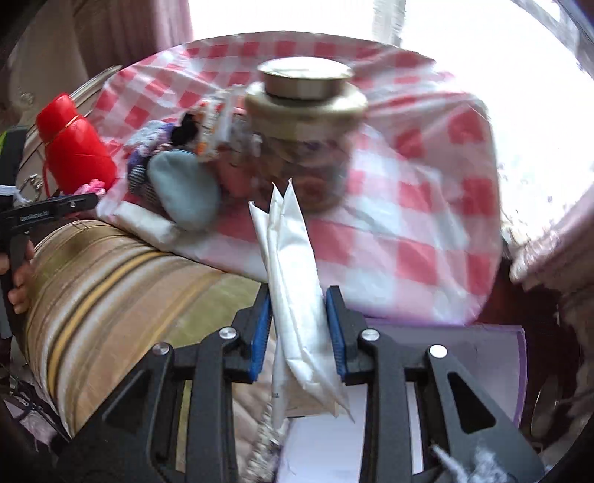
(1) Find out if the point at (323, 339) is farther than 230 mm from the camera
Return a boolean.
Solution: False
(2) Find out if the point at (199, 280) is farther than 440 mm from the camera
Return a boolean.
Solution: False
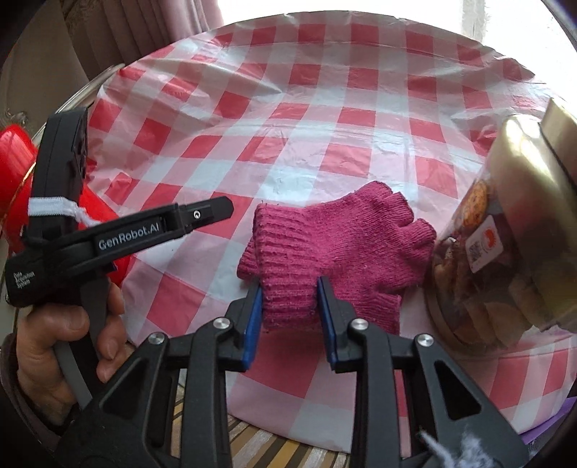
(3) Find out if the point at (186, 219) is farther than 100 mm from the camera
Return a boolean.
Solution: True
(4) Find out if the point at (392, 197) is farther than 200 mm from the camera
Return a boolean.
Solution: False
